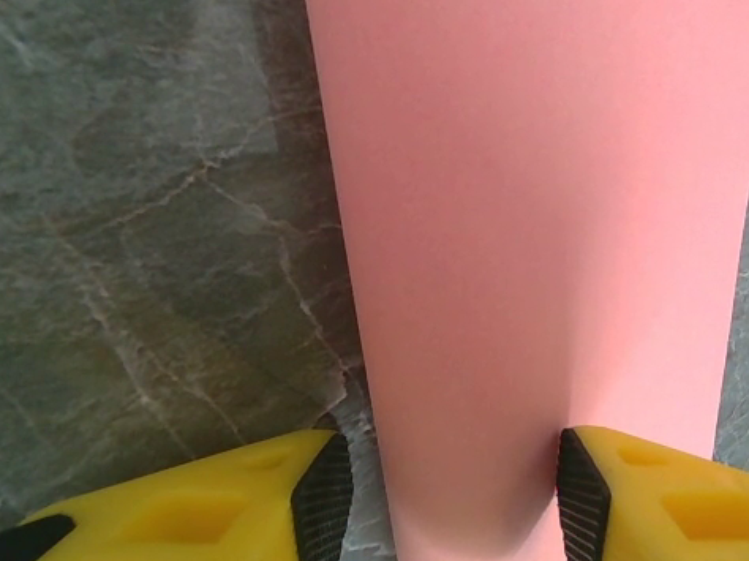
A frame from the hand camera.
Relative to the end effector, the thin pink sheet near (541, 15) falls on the right.
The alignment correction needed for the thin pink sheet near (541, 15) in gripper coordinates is 0.4 inches to the right and 2.4 inches up.
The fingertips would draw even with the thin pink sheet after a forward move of 0.5 inches.
